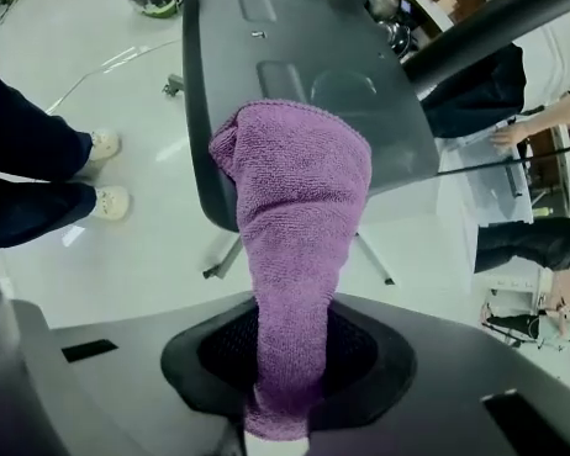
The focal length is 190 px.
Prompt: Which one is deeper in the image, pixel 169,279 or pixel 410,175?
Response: pixel 169,279

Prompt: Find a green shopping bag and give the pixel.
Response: Can't see any green shopping bag

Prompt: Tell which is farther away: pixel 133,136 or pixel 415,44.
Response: pixel 415,44

